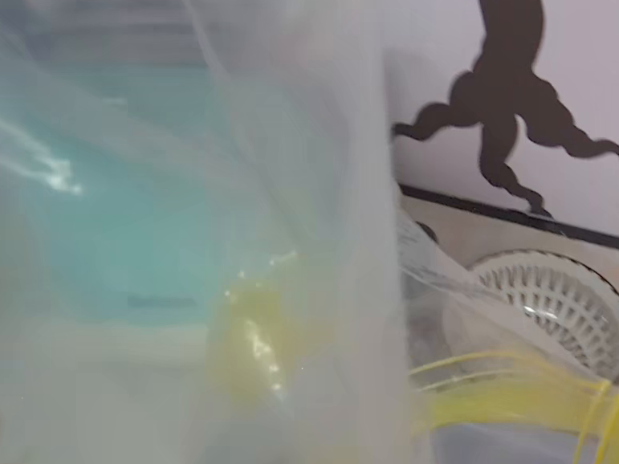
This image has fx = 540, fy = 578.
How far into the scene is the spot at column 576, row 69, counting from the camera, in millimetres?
414 mm
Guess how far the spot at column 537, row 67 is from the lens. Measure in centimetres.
43.4 cm
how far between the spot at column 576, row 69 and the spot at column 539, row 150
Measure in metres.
0.078 m
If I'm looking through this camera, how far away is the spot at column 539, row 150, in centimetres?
46.7 cm
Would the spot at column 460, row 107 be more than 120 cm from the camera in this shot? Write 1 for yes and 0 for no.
0
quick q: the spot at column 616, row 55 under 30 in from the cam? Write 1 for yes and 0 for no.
1
